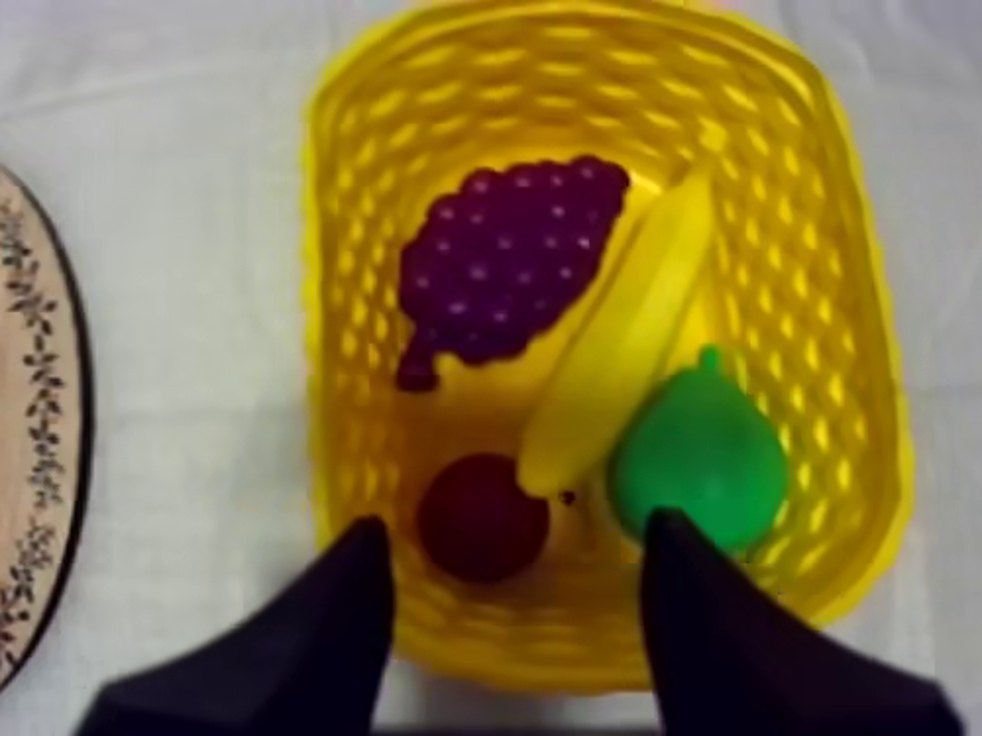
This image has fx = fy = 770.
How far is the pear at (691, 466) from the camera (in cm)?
28.1
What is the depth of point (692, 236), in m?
0.290
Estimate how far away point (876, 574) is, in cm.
20.9
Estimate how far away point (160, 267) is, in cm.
30.6
